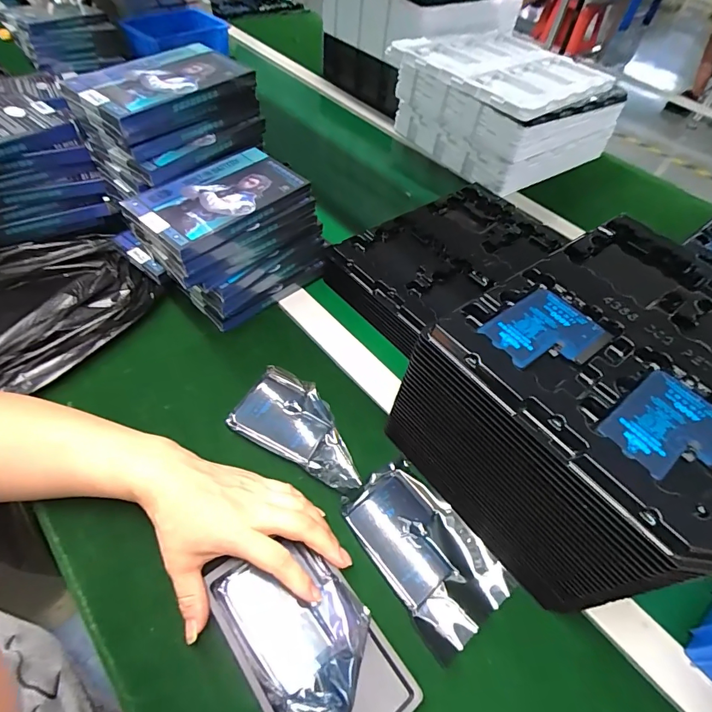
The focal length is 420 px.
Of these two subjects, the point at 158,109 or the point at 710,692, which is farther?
the point at 158,109

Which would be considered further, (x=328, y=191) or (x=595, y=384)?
(x=328, y=191)

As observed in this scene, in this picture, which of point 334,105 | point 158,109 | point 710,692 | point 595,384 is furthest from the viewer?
point 334,105

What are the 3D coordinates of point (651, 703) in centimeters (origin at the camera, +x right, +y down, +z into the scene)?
(21.7, 25.6, 31.3)

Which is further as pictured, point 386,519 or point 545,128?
point 545,128

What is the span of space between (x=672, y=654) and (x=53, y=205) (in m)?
0.749

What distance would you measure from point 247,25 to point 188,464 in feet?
4.559

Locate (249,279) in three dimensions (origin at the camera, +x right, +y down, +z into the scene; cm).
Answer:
(-11.9, -8.5, 47.5)

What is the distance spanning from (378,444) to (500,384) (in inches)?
6.61

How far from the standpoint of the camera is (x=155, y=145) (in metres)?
0.426

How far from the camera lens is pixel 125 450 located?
341 millimetres

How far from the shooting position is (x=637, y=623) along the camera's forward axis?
34.8cm

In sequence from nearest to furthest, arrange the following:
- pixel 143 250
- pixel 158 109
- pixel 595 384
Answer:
pixel 595 384 < pixel 158 109 < pixel 143 250

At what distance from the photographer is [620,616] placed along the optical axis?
349 mm

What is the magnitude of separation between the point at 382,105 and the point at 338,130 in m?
0.114

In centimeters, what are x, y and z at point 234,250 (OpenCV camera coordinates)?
(-12.3, -10.7, 43.1)

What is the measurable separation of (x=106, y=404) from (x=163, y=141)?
268 mm

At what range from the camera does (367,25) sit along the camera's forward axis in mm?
792

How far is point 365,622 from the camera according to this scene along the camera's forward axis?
1.058ft

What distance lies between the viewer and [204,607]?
0.309 metres

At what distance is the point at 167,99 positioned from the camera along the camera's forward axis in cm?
41.8

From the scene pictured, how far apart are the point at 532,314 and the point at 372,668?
292mm

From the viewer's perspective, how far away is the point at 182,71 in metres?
0.439
